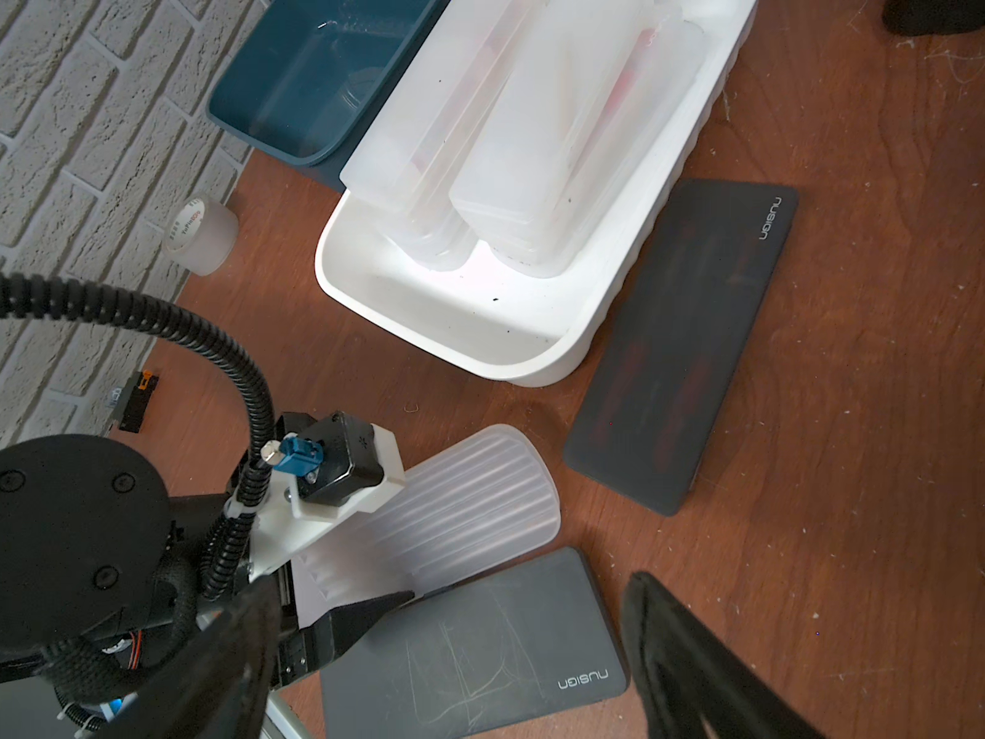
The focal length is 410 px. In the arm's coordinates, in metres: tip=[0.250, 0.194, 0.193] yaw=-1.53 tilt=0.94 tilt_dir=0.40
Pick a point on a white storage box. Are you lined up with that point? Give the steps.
White storage box: pixel (410, 152)
Going straight down, the gripper lands at: (581, 571)
Offset right in the image ≈ -0.081 m
Offset up in the image ≈ 0.257 m
Image right, in the arm's axes = (cos(yaw), sin(yaw)) = (cos(-1.53), sin(-1.53)) = (0.041, -0.999)
Image up, in the arm's axes = (-sin(yaw), cos(yaw)) = (0.999, 0.041)
Move = offset right × image right + offset up × image up = -0.081 × (0.041, -0.999) + 0.257 × (0.999, 0.041) = (0.253, 0.091) m
Goal = tip + move = (0.250, 0.194) + (0.253, 0.091) = (0.503, 0.285) m
Distance to move = √(0.253² + 0.091²) = 0.269 m
Lined up (within 0.02 m)? 0.269 ≥ 0.02, so no
